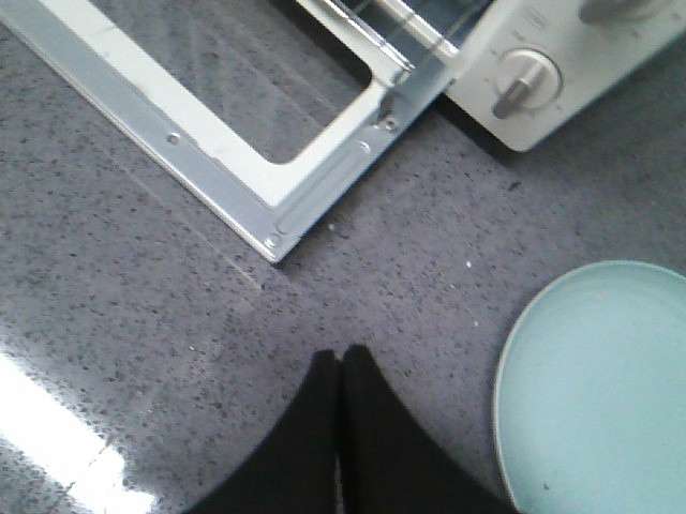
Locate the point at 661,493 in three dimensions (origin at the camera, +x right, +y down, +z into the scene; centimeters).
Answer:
(19.2, 14.9, 31.7)

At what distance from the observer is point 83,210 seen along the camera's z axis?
289mm

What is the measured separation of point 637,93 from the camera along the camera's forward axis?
0.418 meters

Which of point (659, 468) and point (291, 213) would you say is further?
point (659, 468)

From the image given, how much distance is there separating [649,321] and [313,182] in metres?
0.241

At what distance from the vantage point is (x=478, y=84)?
1.022 feet

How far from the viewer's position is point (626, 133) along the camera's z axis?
1.324 ft

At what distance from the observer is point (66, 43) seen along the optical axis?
0.941 feet

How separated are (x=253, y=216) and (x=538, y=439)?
0.208 meters

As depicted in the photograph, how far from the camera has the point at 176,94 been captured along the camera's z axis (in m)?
0.292

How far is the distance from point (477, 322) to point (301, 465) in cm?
27.2

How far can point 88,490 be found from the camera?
250mm

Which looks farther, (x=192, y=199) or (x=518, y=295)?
(x=518, y=295)

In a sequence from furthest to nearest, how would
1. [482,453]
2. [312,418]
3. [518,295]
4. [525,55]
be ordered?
[518,295]
[482,453]
[525,55]
[312,418]

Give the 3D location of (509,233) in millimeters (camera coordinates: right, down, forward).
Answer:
(113, -7, 352)

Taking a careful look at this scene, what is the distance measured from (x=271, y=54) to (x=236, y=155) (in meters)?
0.095

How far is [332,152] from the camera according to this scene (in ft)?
0.990

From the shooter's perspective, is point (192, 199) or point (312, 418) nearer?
point (312, 418)

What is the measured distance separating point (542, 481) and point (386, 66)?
25.6cm

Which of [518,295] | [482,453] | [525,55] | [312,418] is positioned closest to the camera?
[312,418]

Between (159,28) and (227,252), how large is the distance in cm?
15.1

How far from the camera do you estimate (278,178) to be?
0.292m

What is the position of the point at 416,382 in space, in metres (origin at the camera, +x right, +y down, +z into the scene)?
(0.044, 0.080, 0.305)
